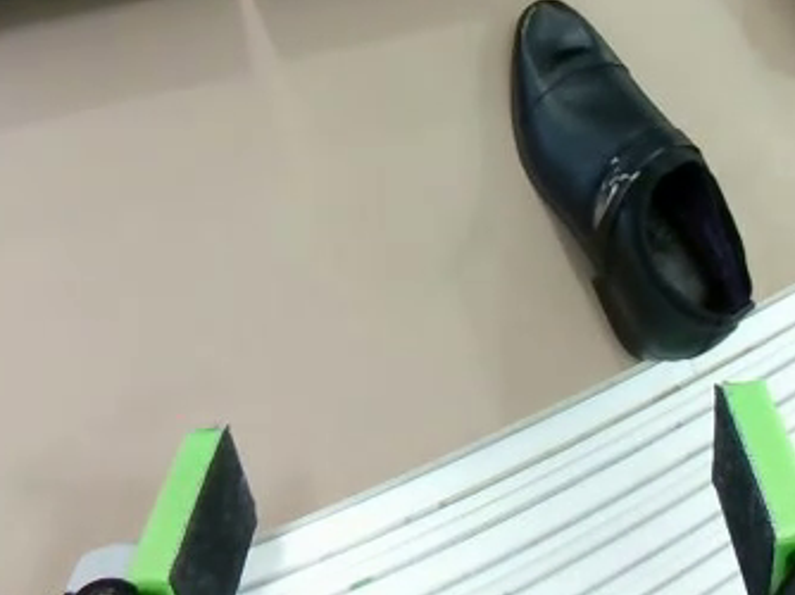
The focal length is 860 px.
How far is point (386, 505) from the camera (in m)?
0.634
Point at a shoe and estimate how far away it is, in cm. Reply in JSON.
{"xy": [612, 167], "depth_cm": 54.1}
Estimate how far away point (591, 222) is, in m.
0.547
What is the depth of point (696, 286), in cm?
54.9
